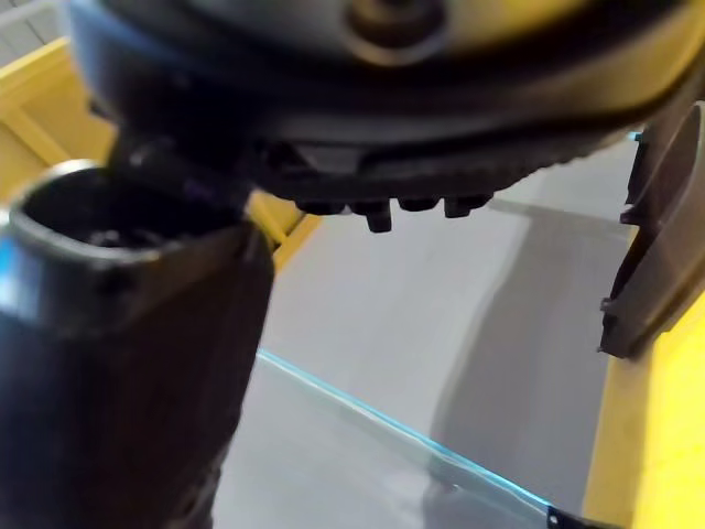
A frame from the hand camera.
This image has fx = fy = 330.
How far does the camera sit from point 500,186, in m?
0.075 m.
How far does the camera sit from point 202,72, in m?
0.047 m.
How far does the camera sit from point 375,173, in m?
0.064 m.
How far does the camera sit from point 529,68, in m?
0.043 m.
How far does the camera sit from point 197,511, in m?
0.068 m.
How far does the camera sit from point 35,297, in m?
0.035 m.
